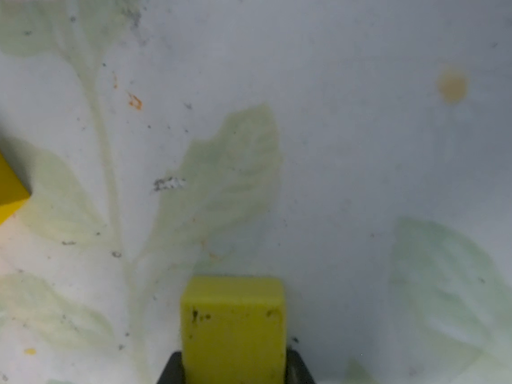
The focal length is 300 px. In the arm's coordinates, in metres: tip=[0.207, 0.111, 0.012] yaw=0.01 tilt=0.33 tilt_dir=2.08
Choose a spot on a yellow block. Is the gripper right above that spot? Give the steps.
Yellow block: at (231, 316)
Spot straight below the gripper: (225, 360)
Offset right in the image ≈ 0.003 m
Offset up in the image ≈ 0.021 m
Image right, in the arm's axes = (cos(yaw), sin(yaw)) = (cos(0.01), sin(0.01)) = (1.000, 0.010)
Image up, in the arm's axes = (-sin(yaw), cos(yaw)) = (-0.010, 1.000)
Move = offset right × image right + offset up × image up = 0.003 × (1.000, 0.010) + 0.021 × (-0.010, 1.000) = (0.003, 0.021) m
New position = tip + move = (0.207, 0.111) + (0.003, 0.021) = (0.210, 0.132) m
Length of the move = √(0.003² + 0.021²) = 0.021 m
Lined up (within 0.02 m)? 0.021 ≥ 0.02, so no
